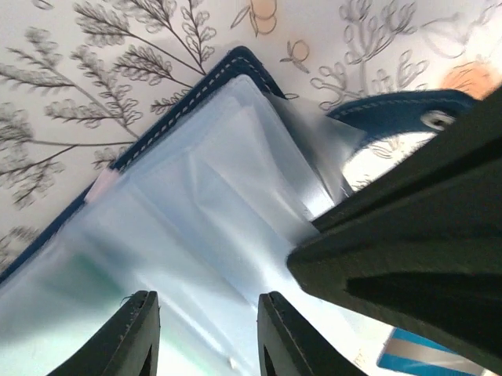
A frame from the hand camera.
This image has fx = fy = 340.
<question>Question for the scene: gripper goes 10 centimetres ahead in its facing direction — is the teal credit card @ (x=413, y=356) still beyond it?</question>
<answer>no</answer>
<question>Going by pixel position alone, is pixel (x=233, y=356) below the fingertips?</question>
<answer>Yes.</answer>
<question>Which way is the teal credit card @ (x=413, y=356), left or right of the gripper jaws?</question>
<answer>The answer is right.</answer>
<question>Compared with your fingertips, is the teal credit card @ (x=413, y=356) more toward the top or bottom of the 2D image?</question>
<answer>The teal credit card @ (x=413, y=356) is nearer the bottom of the 2D image than the fingertips.</answer>
